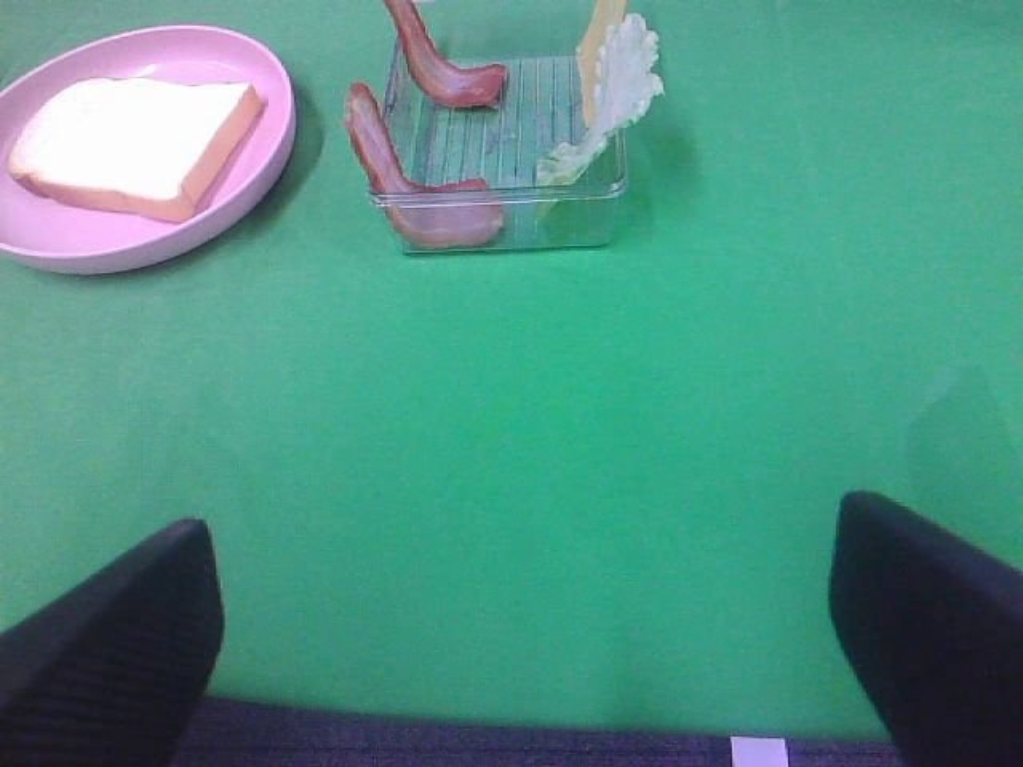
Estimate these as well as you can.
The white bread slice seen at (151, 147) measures 13.2cm across.
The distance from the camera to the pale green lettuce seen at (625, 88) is 39.5cm.
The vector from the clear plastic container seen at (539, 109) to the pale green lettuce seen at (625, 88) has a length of 11.6cm.
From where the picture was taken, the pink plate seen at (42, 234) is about 46.6cm away.
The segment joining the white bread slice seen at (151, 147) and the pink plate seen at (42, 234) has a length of 7.9cm.
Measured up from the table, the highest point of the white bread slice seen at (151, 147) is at 2.8cm.
